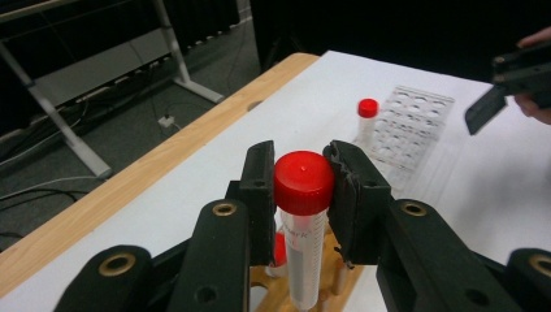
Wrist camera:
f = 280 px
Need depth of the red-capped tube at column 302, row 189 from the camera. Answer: The camera is 0.080 m from the red-capped tube at column 302, row 189.
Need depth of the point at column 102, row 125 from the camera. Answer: The camera is 1.704 m from the point at column 102, row 125.
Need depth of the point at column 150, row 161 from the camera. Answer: The camera is 0.487 m from the point at column 150, row 161.
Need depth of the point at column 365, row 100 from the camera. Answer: The camera is 0.298 m from the point at column 365, row 100.
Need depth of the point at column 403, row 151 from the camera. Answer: The camera is 0.321 m from the point at column 403, row 151.
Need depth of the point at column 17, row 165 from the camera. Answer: The camera is 1.500 m from the point at column 17, row 165.
